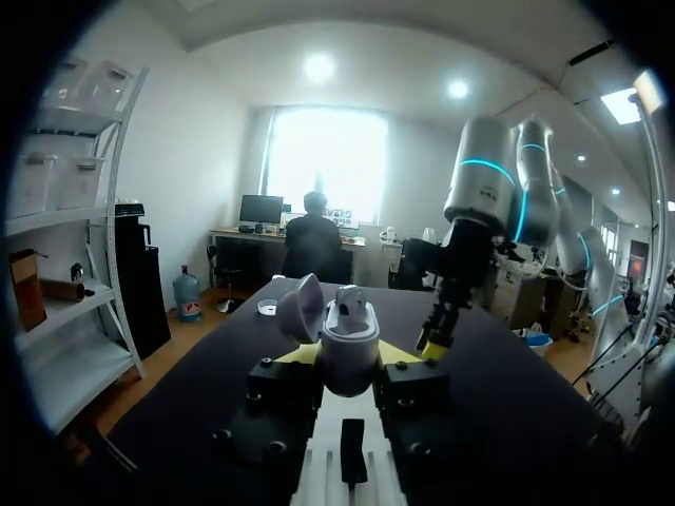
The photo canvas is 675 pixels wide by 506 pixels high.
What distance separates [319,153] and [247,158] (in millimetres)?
1058

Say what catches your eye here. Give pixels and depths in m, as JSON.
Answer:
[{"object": "earbud case", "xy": [350, 337], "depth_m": 0.084}]

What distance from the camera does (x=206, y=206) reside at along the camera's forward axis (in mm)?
2098

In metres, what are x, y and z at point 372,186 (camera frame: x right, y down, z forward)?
(0.325, -0.926, 2.747)

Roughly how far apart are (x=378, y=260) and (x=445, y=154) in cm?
175.4

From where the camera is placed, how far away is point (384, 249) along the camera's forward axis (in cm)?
268.0

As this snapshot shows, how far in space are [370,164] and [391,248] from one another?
1176 millimetres

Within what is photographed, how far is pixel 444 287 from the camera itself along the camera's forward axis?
26.6cm

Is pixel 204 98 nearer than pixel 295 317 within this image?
No

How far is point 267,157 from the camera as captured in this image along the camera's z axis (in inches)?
108.10

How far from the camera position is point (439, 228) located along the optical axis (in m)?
2.771

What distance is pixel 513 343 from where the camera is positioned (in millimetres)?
373

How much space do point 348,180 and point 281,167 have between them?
960mm

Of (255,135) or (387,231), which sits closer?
(387,231)

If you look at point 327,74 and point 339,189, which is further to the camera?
point 339,189

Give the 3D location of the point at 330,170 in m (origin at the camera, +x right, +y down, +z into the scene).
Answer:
(-0.222, -1.149, 2.749)

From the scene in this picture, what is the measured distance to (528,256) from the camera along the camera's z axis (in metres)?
2.185

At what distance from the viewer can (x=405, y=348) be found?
1.222ft
